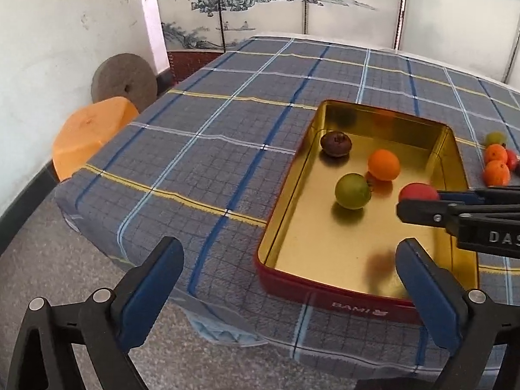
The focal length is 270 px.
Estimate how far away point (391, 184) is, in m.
0.290
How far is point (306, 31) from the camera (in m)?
1.199
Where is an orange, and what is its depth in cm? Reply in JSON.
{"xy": [384, 164], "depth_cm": 27.5}
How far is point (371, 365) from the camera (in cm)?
16.0
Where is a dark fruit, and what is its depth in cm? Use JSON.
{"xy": [336, 144], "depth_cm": 31.1}
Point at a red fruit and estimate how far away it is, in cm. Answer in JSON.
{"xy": [415, 191], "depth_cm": 19.1}
